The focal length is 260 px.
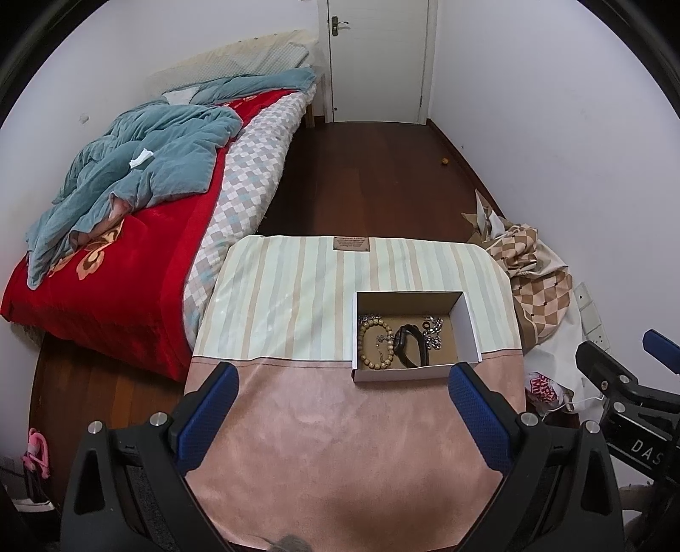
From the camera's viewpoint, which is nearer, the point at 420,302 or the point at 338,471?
the point at 338,471

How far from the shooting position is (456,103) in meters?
1.397

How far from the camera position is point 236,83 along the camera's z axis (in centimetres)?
131.9

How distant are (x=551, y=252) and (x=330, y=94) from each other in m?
2.068

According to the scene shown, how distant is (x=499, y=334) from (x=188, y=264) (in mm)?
618

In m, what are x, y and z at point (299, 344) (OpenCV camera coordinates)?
(-0.070, 0.091, 0.416)

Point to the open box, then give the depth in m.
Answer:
(415, 374), 0.344 m

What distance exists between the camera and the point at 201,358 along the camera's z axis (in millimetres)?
400

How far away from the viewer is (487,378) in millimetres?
371

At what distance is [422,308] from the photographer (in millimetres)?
423

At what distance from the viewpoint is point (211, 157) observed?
640 mm

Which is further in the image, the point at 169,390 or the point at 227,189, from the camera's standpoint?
the point at 169,390

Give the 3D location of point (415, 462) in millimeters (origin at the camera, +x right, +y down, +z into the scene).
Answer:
(106, 252, 305)

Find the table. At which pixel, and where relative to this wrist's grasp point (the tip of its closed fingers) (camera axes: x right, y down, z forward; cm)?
(298,425), offset (-6.4, 16.7, 21.3)

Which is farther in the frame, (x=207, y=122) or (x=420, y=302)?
(x=207, y=122)

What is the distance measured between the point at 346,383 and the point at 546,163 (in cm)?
113.4

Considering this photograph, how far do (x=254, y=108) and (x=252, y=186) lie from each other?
2.364 ft

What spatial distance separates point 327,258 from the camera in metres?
0.515

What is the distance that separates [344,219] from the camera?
4.160 ft
